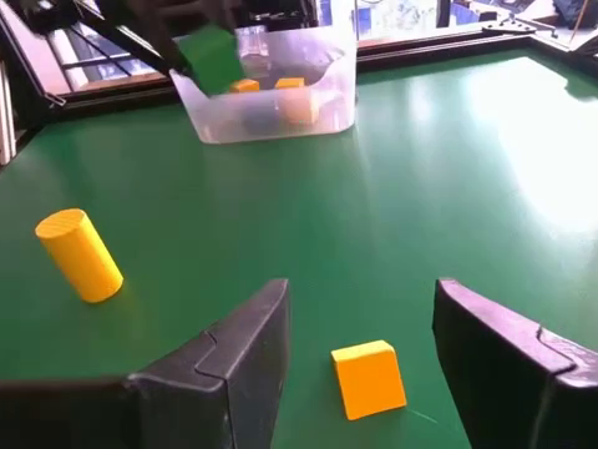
**Question:** To get the tool pointing straight at the yellow cube at (366, 367), which way do I go and by how much in cm?
**Answer:** 0.9 cm to the right, then 8.1 cm down

**Question:** How far would my fingertips travel in a straight line to get to the smooth yellow cylinder at (67, 236) in cm?
**Answer:** 21.5 cm

